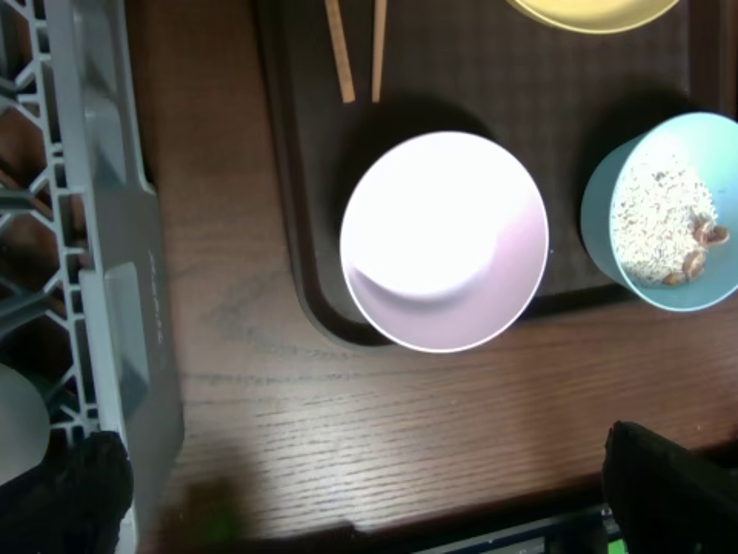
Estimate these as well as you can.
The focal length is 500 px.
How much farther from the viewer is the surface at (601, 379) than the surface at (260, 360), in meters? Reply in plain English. The distance from the camera to the surface at (601, 379) exceeds that to the surface at (260, 360) by 0.057 m.
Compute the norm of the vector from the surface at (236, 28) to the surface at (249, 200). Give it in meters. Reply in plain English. The surface at (236, 28) and the surface at (249, 200) sit about 0.096 m from each other.
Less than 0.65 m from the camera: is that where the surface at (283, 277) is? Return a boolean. true
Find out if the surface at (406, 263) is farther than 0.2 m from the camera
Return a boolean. true
